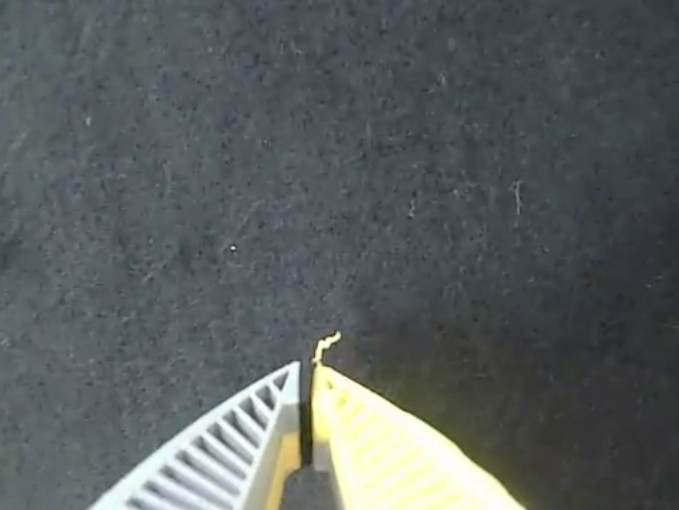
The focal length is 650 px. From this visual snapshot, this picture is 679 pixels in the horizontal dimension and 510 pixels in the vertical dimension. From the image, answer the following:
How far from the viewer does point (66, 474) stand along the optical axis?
0.521ft

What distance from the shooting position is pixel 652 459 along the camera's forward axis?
0.13 meters

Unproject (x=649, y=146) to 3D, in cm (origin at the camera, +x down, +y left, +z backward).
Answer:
(-2.3, -6.6, -14.0)

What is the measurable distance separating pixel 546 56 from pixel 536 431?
83mm

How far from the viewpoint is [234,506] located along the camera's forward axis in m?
0.09

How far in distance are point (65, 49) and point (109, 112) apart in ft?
0.08

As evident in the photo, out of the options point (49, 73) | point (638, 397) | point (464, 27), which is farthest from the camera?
point (49, 73)

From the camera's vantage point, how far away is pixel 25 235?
0.17m

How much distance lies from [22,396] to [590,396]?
13.7cm

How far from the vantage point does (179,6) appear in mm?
174

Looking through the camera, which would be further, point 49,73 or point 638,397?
point 49,73

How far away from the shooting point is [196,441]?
10.4 centimetres

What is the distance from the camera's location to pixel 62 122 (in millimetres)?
176

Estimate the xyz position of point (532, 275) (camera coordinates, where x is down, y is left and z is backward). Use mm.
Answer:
(5, -42, -142)

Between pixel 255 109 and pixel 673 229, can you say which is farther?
pixel 255 109

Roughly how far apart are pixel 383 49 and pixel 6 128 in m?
0.10

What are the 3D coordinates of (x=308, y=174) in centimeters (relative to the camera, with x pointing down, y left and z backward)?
(-1.9, 0.7, -15.8)

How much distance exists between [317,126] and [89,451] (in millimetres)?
97

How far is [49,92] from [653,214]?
15.4 centimetres

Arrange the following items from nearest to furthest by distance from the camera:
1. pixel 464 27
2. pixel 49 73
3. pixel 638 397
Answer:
pixel 638 397 → pixel 464 27 → pixel 49 73

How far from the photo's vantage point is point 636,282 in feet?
0.45

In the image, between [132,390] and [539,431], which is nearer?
[539,431]

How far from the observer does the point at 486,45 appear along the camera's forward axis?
153 mm
